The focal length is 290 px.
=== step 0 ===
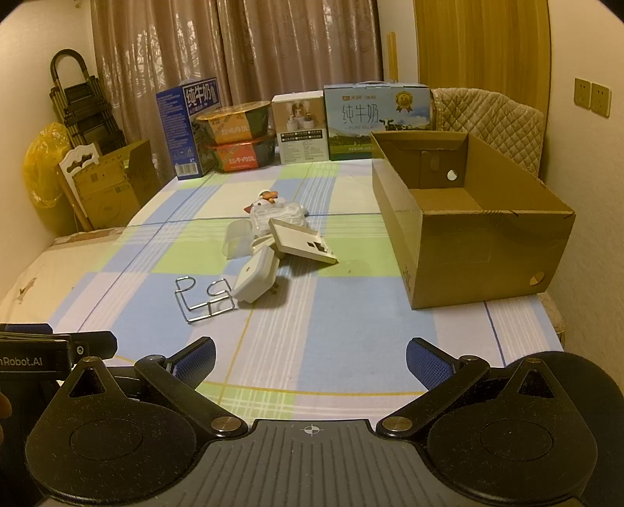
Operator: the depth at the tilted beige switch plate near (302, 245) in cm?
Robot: about 41.2 centimetres
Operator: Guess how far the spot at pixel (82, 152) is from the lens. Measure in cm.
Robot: about 116.7 centimetres
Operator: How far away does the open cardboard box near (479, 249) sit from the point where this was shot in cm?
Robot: about 26.8 centimetres
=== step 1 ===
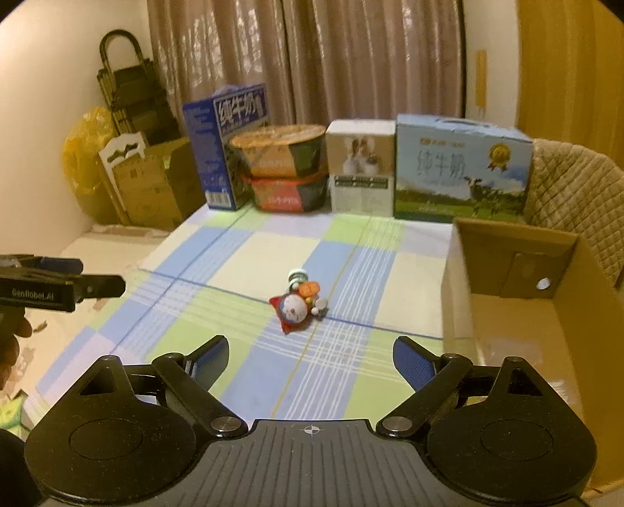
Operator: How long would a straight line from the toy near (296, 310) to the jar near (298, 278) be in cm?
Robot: about 6.3 centimetres
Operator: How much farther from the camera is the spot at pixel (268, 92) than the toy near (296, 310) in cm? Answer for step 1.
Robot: about 99.0 centimetres
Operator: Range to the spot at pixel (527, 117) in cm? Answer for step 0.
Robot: about 62.4 centimetres
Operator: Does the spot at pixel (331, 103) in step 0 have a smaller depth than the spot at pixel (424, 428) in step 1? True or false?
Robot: false
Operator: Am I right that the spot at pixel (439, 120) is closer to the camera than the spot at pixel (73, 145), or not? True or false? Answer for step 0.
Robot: true
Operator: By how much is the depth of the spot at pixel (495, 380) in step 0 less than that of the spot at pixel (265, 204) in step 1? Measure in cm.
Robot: 54.8 centimetres
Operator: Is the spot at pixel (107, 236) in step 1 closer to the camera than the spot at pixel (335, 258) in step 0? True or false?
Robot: false
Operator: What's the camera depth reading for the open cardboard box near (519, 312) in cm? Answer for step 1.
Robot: about 34.9 centimetres
